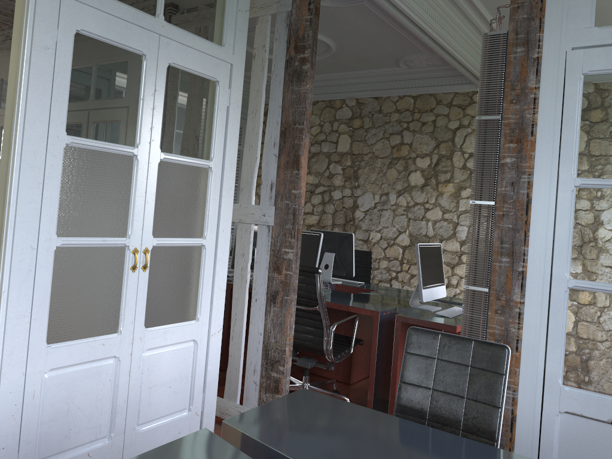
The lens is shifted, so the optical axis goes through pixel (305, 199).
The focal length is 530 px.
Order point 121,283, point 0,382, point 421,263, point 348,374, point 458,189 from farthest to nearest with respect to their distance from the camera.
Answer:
point 458,189 > point 348,374 > point 421,263 > point 121,283 > point 0,382

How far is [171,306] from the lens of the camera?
2.76 metres

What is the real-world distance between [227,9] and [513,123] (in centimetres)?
166

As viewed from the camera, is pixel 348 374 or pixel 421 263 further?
pixel 348 374

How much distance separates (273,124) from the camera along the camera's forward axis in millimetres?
3308

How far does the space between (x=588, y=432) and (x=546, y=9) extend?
1817 millimetres

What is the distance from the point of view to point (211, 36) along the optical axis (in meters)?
2.89

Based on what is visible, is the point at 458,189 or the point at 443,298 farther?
the point at 458,189

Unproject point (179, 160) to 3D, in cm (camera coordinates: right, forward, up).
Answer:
(-65, 274, 20)

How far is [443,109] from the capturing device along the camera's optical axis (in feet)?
18.7

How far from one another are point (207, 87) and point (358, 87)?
3605mm

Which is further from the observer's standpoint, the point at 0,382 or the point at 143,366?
the point at 143,366

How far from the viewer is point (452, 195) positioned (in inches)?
219

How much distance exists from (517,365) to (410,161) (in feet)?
12.2

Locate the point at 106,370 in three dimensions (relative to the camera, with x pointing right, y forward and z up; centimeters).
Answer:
(-93, 245, -79)

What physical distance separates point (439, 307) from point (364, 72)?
2938mm

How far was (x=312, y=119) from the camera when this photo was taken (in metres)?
6.63

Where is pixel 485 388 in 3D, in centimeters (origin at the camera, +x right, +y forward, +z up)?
(70, 206, -73)

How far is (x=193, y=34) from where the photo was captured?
2.78 m

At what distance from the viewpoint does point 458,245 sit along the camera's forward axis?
550cm

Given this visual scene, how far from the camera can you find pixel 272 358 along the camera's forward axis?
3.19 meters

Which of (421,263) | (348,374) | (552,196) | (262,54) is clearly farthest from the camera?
(348,374)

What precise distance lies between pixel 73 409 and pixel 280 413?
1.05 meters
